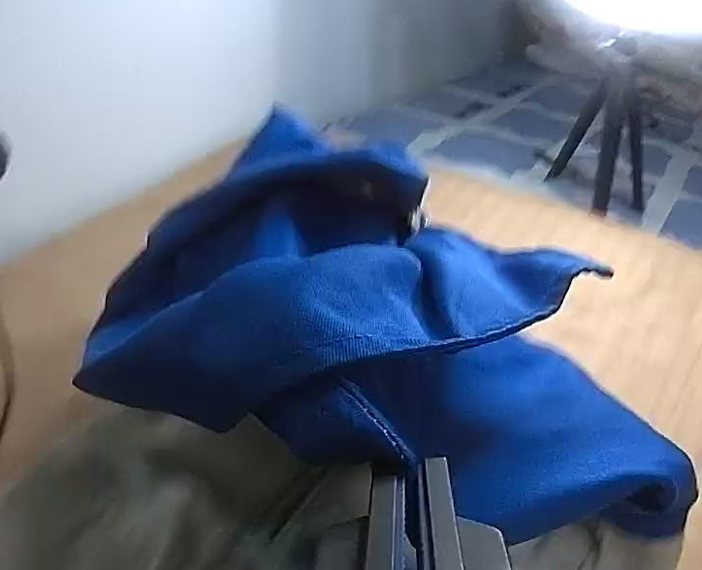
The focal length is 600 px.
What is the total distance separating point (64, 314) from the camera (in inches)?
17.17

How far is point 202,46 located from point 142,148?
5.38 inches

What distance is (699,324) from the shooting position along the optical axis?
1.366 ft

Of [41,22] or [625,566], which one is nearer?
[625,566]

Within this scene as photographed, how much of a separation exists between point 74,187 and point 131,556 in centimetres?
45.1

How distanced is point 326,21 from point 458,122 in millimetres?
231

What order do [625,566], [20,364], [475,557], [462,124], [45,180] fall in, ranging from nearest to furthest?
1. [475,557]
2. [625,566]
3. [20,364]
4. [45,180]
5. [462,124]

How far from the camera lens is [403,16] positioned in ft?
2.874

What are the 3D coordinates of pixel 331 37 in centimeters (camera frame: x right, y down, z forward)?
(-3.1, -34.4, 78.0)

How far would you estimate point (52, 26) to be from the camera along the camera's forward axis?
19.37 inches

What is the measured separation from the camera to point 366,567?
0.080 meters

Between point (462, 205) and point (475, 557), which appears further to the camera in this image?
point (462, 205)

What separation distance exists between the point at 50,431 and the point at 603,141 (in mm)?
540

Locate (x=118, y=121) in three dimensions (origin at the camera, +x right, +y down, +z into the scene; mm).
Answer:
(-253, -178, 598)

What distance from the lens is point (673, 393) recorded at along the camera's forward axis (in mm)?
357

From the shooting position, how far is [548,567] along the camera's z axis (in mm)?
239

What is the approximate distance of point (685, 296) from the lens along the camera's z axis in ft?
1.466

